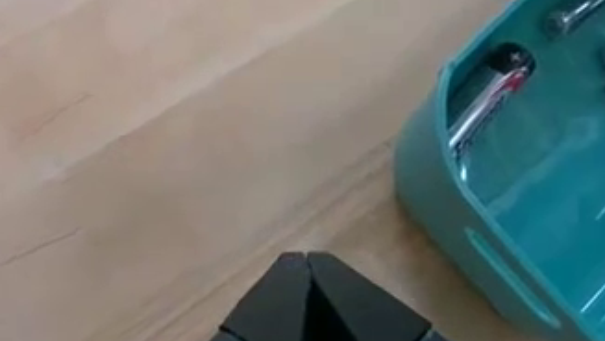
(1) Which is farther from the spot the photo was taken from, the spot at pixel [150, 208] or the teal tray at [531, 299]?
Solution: spot at pixel [150, 208]
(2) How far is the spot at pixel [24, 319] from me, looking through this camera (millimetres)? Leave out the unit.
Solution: 173
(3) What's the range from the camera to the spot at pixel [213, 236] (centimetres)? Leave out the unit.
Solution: 18.9
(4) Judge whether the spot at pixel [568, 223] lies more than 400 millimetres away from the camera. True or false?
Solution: False.
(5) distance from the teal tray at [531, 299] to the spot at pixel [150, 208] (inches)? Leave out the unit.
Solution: 4.4
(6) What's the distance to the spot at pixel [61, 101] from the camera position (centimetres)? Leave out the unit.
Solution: 18.7
